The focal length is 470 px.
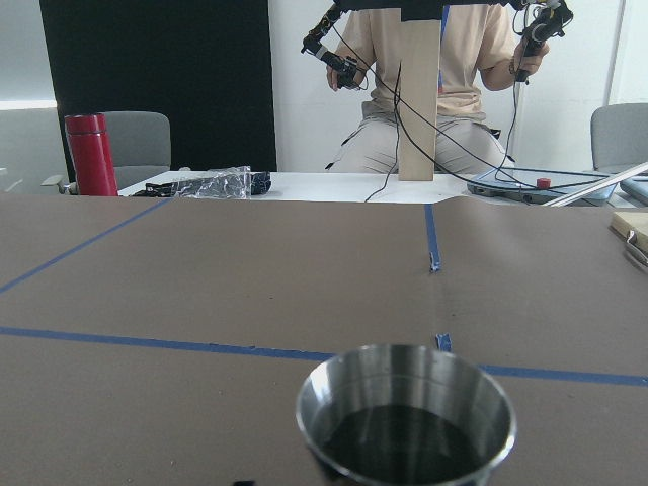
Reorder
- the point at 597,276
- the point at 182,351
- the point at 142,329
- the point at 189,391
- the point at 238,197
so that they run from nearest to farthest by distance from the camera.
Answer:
the point at 189,391
the point at 182,351
the point at 142,329
the point at 597,276
the point at 238,197

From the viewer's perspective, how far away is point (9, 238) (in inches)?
23.11

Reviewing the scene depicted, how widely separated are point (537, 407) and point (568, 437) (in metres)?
0.026

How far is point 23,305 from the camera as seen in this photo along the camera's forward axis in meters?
0.413

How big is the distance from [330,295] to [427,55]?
947mm

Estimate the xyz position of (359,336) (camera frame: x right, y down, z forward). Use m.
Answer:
(0.026, 0.068, 0.350)

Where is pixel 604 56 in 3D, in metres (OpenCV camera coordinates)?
(1.355, -0.916, 2.264)

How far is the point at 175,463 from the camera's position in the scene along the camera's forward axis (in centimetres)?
24.1

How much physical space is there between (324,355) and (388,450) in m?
0.207

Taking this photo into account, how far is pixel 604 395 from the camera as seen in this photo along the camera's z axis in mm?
280

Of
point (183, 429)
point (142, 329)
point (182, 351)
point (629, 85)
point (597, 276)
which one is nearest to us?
point (183, 429)

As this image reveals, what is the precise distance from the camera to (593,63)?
2.284m

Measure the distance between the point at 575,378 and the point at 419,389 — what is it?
225 mm

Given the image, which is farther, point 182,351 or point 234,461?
point 182,351

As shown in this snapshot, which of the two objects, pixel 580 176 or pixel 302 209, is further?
pixel 580 176

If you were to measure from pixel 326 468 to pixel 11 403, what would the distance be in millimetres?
278

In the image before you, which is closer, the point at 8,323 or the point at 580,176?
the point at 8,323

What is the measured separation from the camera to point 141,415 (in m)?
0.275

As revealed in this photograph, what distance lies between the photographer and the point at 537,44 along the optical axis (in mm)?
1181

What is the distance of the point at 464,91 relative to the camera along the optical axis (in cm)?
160.1

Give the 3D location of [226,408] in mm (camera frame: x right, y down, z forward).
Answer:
(-58, 97, 279)

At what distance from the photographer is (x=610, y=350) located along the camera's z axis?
0.324 meters

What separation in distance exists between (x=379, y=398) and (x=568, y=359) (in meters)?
0.246
